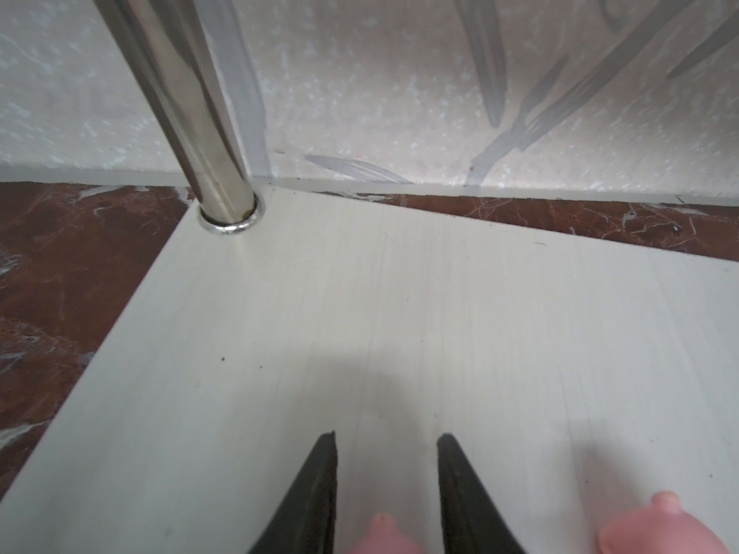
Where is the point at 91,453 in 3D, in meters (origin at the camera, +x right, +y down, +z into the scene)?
(-0.088, 0.052, 0.106)

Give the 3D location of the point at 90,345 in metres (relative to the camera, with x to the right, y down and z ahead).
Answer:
(-0.161, 0.037, 0.193)

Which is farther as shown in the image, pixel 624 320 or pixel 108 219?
pixel 108 219

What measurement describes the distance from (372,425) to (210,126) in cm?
12.1

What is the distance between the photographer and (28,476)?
0.10 m

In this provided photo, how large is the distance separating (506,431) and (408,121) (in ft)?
0.76

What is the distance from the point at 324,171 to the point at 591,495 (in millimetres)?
280

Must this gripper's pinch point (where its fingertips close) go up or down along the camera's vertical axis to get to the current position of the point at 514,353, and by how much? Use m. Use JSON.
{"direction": "up", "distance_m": 0.020}

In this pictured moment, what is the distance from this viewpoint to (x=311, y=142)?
0.907 feet

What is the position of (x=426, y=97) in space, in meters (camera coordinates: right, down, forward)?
(0.046, -0.134, 0.246)

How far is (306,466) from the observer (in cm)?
8.0

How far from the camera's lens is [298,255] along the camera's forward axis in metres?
0.15

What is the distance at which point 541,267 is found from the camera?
0.15m

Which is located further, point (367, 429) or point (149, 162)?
point (149, 162)

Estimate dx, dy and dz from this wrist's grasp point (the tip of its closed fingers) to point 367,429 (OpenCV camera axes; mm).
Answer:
(-6, 0, 16)

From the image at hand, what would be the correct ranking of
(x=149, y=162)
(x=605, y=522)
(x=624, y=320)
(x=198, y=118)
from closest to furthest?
(x=605, y=522) < (x=198, y=118) < (x=624, y=320) < (x=149, y=162)

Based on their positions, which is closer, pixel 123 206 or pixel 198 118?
pixel 198 118

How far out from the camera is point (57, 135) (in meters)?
0.27

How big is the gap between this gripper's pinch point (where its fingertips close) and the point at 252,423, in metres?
0.05

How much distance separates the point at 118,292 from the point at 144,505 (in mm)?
156

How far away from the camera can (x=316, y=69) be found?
231mm

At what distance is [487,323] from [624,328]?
67 millimetres

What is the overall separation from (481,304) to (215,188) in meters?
0.13

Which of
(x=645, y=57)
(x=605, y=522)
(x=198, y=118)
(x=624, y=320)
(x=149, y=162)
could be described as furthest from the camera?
(x=149, y=162)

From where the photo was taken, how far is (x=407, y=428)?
0.11 metres

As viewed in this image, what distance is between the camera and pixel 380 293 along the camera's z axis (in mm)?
143

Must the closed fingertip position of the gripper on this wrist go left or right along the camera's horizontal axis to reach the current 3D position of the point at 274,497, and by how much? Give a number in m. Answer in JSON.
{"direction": "left", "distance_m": 0.036}
